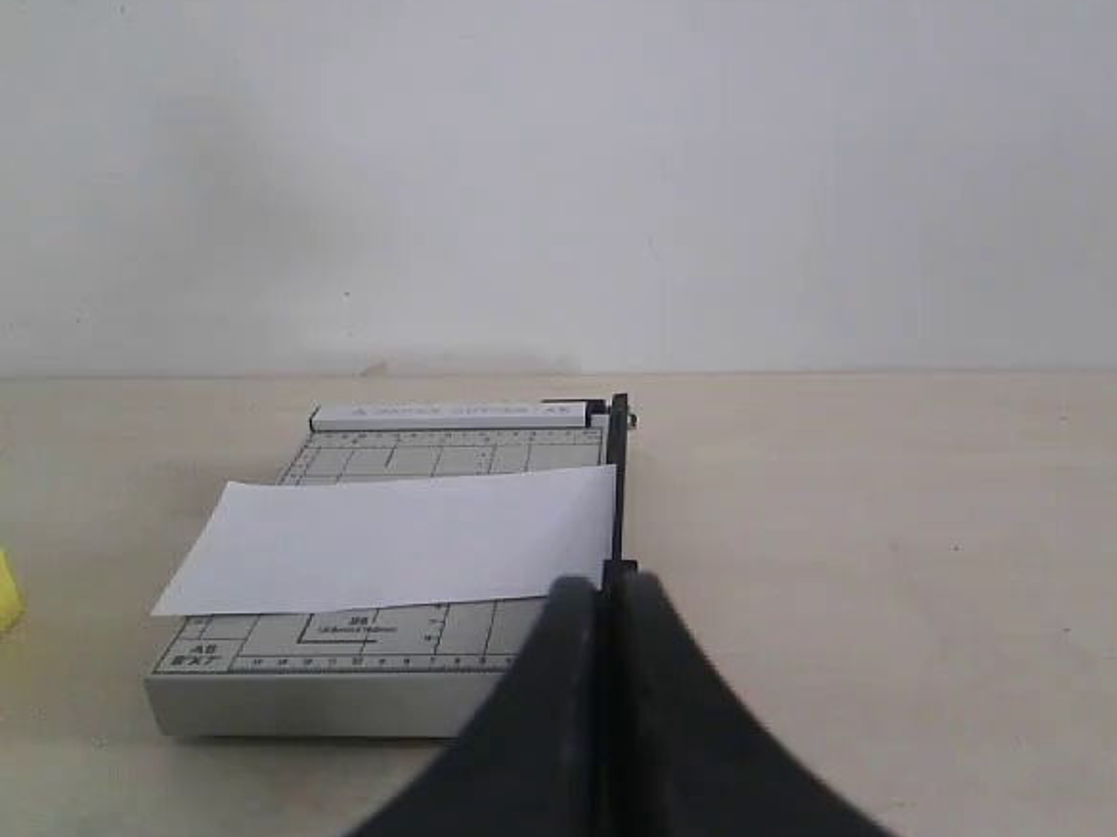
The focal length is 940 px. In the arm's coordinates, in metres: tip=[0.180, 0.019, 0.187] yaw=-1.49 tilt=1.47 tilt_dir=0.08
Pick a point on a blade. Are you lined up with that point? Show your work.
Blade: at (616, 476)
Where the gripper would land if lowered straight down: below the image
Gap right in the image: about 0.002 m
Gap up in the image: about 0.336 m
Image right, in the arm's axes = (cos(yaw), sin(yaw)) = (cos(-1.49), sin(-1.49)) = (0.081, -0.997)
Image up, in the arm's axes = (-sin(yaw), cos(yaw)) = (0.997, 0.081)
Move = gap right * image right + gap up * image up = 0.002 * (0.081, -0.997) + 0.336 * (0.997, 0.081) = (0.335, 0.025) m
Goal = tip + move = (0.180, 0.019) + (0.335, 0.025) = (0.515, 0.044) m
Distance to move = sqrt(0.335^2 + 0.025^2) = 0.336 m
Lined up (within 0.02 m)? 0.336 >= 0.02, so no
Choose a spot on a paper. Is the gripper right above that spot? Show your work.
Paper: at (393, 537)
Where the gripper would land if lowered straight down: below the image
Gap right in the image: about -0.108 m
Gap up in the image: about 0.289 m
Image right, in the arm's axes = (cos(yaw), sin(yaw)) = (cos(-1.49), sin(-1.49)) = (0.081, -0.997)
Image up, in the arm's axes = (-sin(yaw), cos(yaw)) = (0.997, 0.081)
Move = gap right * image right + gap up * image up = -0.108 * (0.081, -0.997) + 0.289 * (0.997, 0.081) = (0.279, 0.131) m
Goal = tip + move = (0.180, 0.019) + (0.279, 0.131) = (0.459, 0.150) m
Distance to move = sqrt(0.279^2 + 0.131^2) = 0.308 m
Lined up (within 0.02 m)? 0.308 >= 0.02, so no
